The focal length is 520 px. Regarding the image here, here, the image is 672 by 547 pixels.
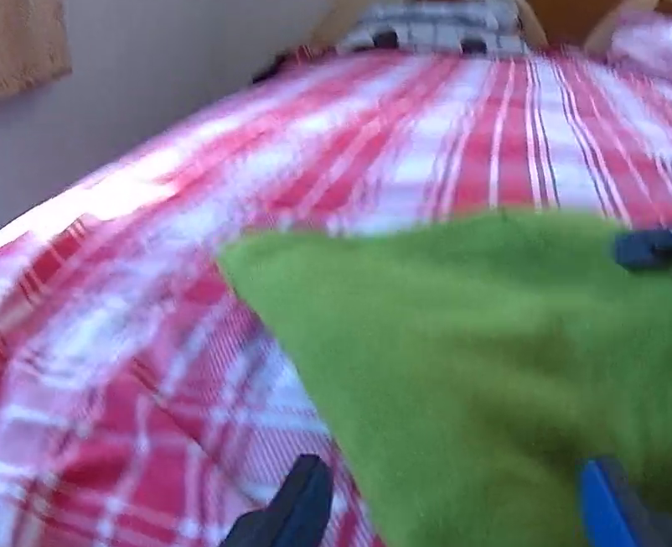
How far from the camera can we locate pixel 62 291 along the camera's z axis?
355 mm

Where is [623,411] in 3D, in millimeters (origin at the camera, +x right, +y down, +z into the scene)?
(104, 50, 160)

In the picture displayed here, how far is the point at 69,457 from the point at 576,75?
1.32 meters

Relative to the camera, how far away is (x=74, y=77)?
1310 mm

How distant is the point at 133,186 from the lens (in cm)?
53.9

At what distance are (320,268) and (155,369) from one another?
0.11 m

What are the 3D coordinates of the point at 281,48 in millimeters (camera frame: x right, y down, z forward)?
(-257, -917, 1959)

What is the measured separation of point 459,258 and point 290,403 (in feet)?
0.37

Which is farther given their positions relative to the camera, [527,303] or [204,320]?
[204,320]

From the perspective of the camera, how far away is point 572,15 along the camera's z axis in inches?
60.02

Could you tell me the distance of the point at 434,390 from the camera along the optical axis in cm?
16.8

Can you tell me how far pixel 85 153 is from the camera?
141.2 cm

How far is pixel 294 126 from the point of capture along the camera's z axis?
691mm

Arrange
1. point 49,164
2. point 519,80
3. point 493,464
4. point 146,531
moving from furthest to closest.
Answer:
point 49,164, point 519,80, point 146,531, point 493,464

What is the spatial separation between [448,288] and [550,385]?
77 millimetres

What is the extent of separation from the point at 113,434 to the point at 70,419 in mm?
34

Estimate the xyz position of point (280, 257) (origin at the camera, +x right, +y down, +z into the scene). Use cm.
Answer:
(-3.0, -0.9, 27.0)

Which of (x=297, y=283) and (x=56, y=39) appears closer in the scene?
(x=297, y=283)

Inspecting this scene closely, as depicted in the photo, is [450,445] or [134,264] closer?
[450,445]

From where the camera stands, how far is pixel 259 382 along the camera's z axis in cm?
25.9

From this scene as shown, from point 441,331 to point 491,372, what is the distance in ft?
0.10

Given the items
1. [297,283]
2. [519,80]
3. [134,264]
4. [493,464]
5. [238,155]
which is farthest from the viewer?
[519,80]

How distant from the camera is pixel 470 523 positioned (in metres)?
0.12
